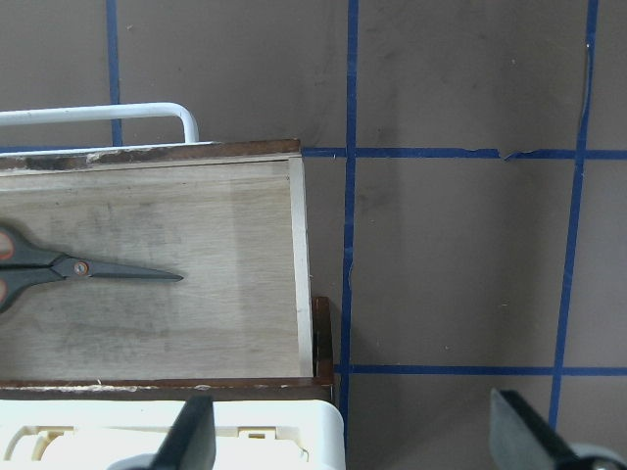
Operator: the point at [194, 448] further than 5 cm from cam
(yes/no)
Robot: Yes.
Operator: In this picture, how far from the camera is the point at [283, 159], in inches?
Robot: About 12.2 in.
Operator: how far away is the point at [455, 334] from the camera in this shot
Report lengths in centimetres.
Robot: About 49.7 cm.
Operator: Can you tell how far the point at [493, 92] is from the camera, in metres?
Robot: About 0.456 m.
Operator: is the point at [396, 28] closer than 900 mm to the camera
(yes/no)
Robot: Yes.
